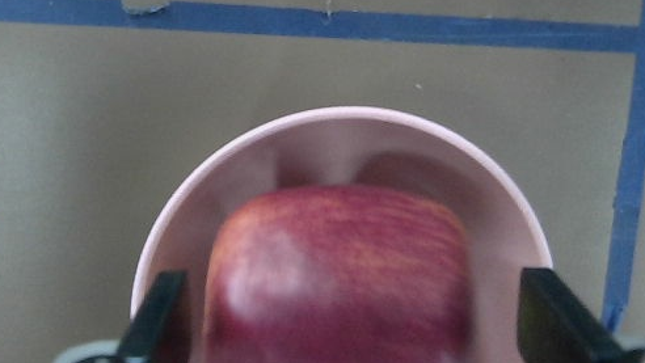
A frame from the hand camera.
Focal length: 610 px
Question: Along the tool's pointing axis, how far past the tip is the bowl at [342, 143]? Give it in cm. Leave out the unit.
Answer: 6.4

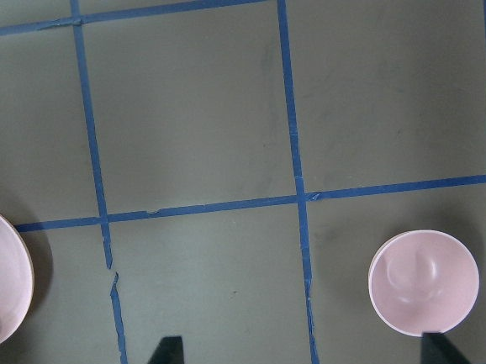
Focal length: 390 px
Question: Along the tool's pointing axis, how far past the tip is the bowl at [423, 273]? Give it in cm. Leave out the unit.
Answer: 30.3

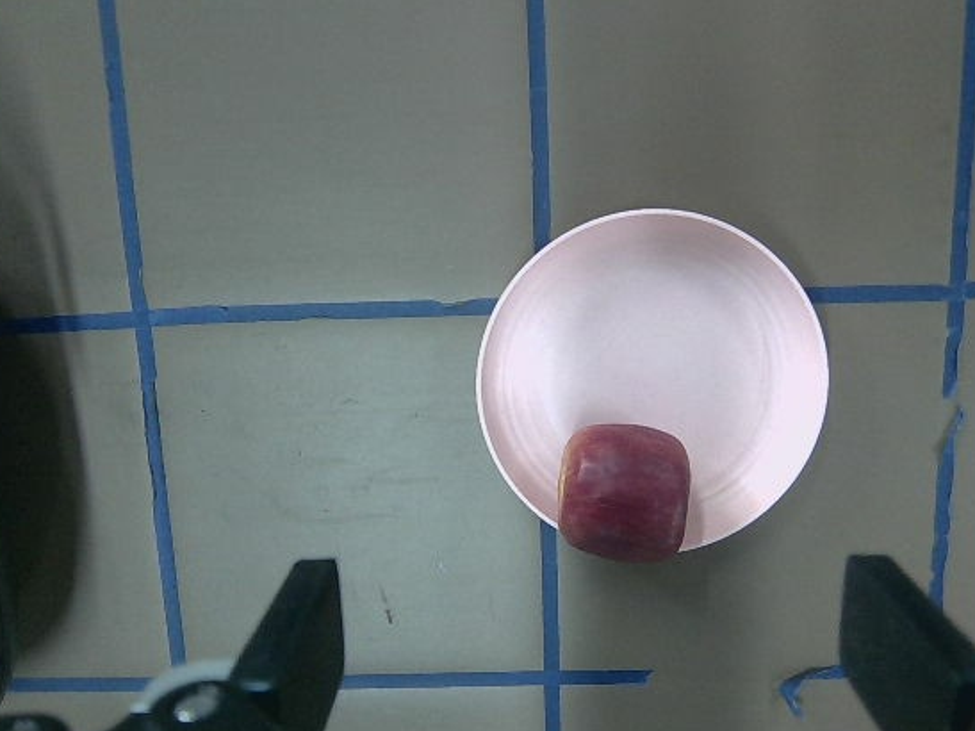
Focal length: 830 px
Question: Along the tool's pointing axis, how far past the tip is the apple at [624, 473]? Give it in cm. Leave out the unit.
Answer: 26.3

